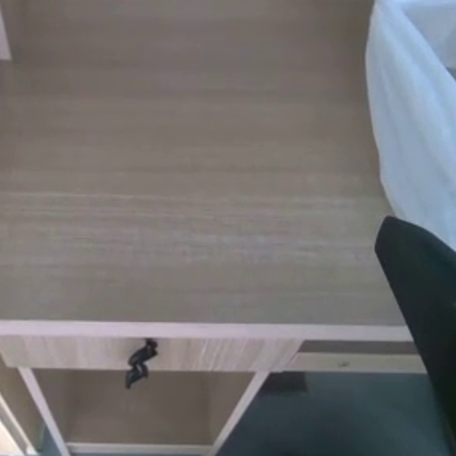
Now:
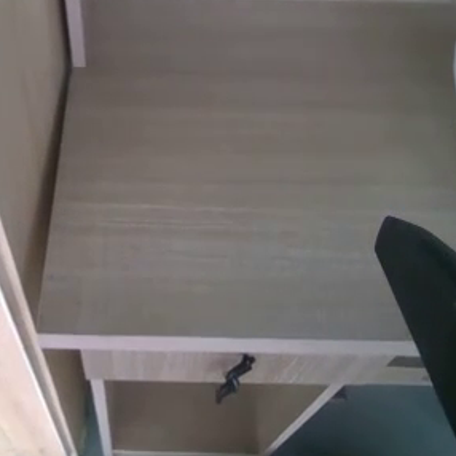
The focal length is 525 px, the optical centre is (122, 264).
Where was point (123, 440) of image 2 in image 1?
[76, 433]
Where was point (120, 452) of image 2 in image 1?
[74, 444]
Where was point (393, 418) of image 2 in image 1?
[350, 410]
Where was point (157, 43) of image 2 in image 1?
[85, 36]
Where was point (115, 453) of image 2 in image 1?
[69, 446]
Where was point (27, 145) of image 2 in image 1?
out of view
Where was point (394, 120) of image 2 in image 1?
[312, 109]
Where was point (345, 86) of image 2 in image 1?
[267, 77]
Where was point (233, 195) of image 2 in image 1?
[144, 183]
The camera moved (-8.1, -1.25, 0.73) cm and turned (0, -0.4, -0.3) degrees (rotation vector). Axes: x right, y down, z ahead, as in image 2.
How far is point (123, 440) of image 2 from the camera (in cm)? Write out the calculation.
Same point in image 1: (76, 433)
Lens distortion: small
Without the rotation = (76, 433) rotated by (0, 0.4, 0.3) degrees = (79, 433)
Shift in x = 79 - 123 = -44 px
Pixels from centre = 79 - 122 = -43 px
Depth = (focal length × move right - pixels from centre × move ahead) / shift = (525 × (-8.1) - (-43) × 0.73) / (-44) = (-4252.5 - (-31.39)) / (-44) = -4221.11 / (-44) = 95.9 cm
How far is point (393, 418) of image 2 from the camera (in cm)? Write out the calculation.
Same point in image 1: (350, 410)
Lens distortion: small
Without the rotation = (350, 410) rotated by (0, 0.4, 0.3) degrees = (354, 412)
Shift in x = 354 - 393 = -39 px
Pixels from centre = 354 - 122 = 232 px
Depth = (focal length × move right - pixels from centre × move ahead) / shift = (525 × (-8.1) - 232 × 0.73) / (-39) = (-4252.5 - 169.36) / (-39) = -4421.86 / (-39) = 113.4 cm
